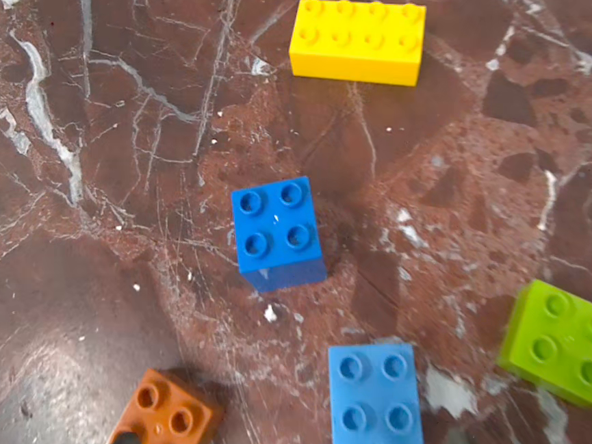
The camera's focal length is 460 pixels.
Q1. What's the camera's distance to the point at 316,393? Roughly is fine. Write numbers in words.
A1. twenty centimetres

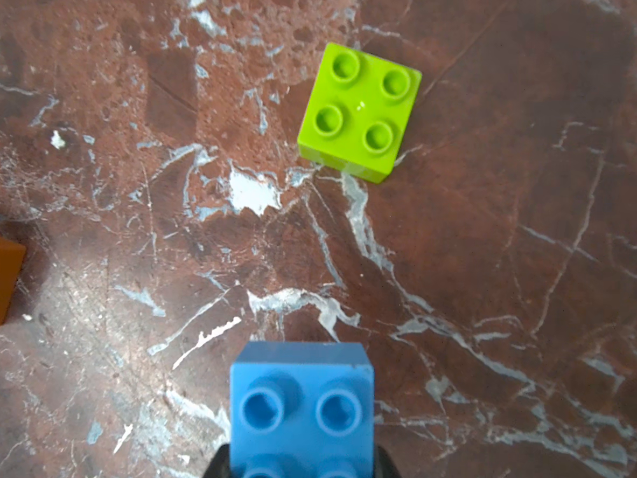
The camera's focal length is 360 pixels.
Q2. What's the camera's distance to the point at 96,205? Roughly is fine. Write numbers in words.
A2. fourteen centimetres

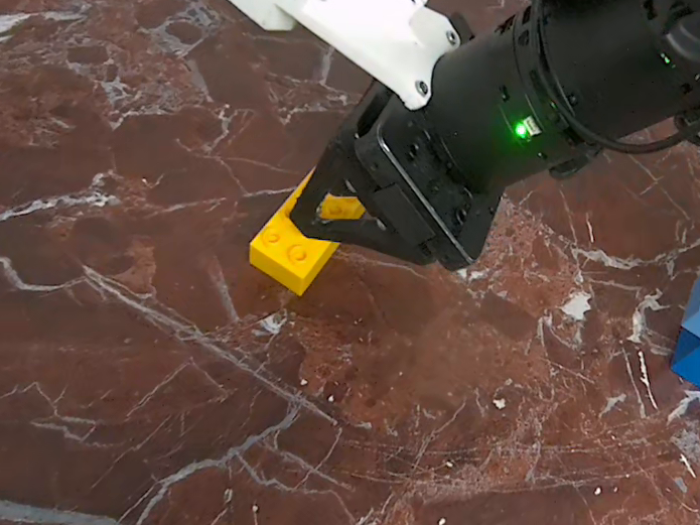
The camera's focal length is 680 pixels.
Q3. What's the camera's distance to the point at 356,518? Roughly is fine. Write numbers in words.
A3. thirty-two centimetres

